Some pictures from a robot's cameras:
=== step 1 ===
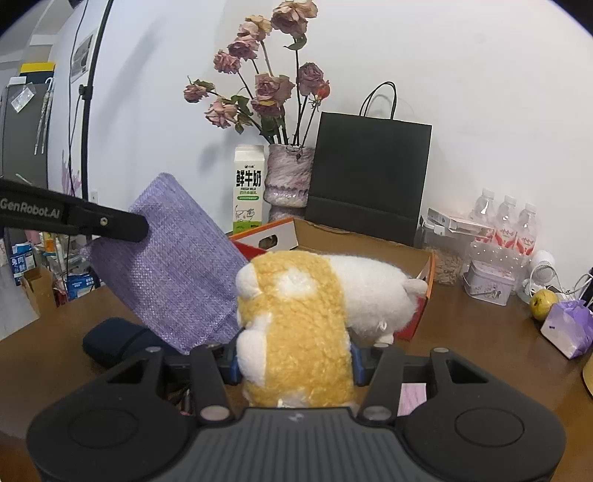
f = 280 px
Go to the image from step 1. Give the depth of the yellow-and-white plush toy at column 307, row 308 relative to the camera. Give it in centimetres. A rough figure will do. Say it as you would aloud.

Twelve centimetres.

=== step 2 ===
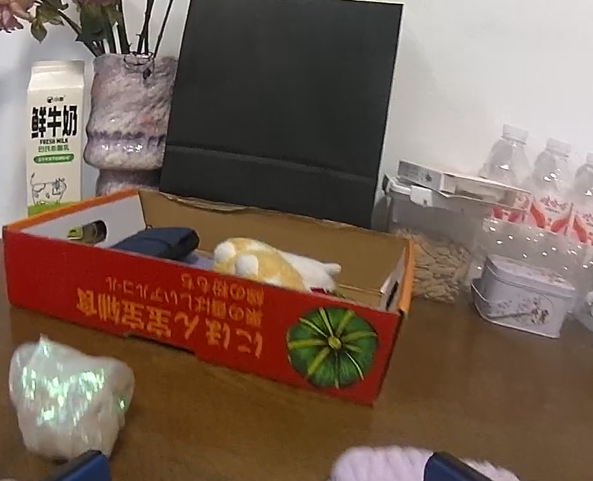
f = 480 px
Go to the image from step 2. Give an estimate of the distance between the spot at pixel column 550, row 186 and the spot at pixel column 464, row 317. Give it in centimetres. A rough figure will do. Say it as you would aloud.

Twenty-three centimetres.

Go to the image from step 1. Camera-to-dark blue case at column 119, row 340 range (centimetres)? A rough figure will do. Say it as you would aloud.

Twenty-five centimetres.

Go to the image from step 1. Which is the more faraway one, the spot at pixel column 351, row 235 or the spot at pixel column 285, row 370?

The spot at pixel column 351, row 235.

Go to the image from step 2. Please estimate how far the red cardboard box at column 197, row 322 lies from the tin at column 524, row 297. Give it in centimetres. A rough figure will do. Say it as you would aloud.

Thirty-six centimetres.

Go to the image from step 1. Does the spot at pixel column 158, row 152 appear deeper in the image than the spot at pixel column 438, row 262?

Yes.

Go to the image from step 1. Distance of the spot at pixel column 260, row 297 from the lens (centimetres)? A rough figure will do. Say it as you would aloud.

Twelve centimetres.

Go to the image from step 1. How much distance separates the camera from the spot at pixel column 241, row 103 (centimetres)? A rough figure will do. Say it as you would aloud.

Fifty-eight centimetres.

